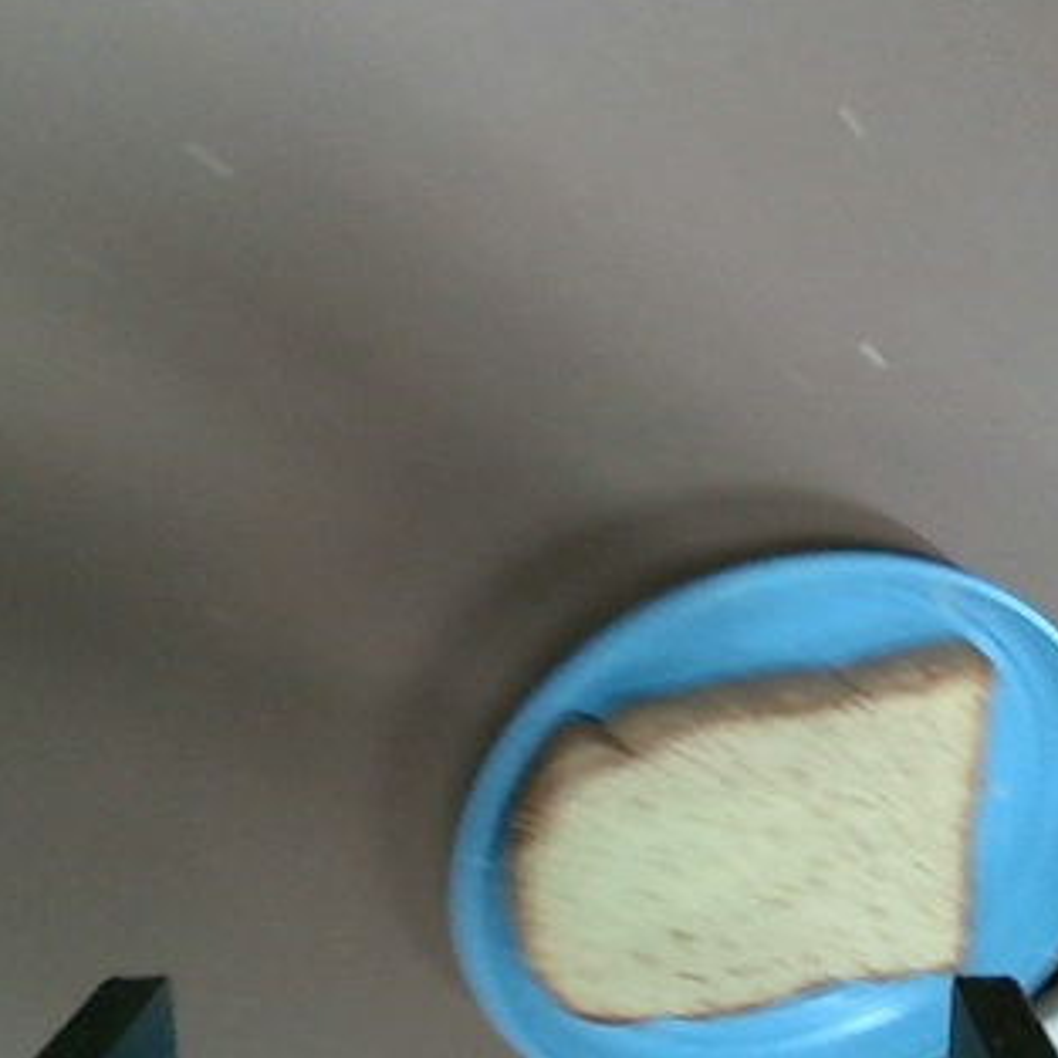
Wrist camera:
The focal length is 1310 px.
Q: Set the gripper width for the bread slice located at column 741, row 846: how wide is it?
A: The bread slice located at column 741, row 846: about 0.139 meters.
